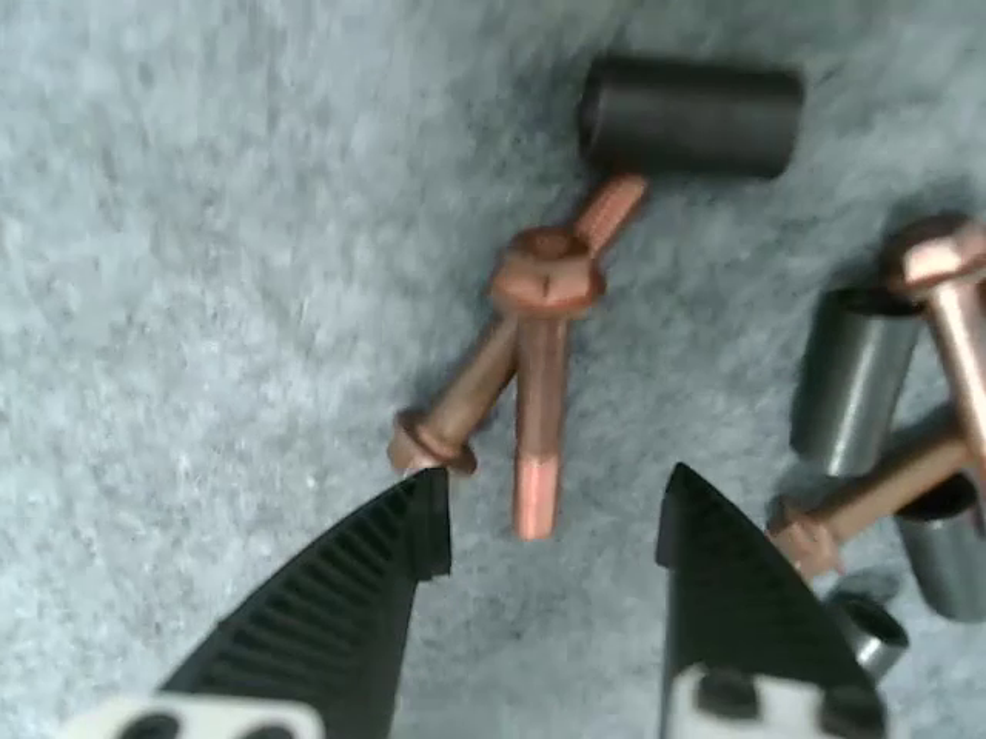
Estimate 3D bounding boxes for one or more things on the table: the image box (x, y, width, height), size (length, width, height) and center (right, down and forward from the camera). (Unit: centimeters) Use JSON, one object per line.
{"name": "gray metal cylinder", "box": [790, 288, 131, 189], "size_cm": [3.7, 1.5, 1.6], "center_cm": [7.2, 0.1, 14.4]}

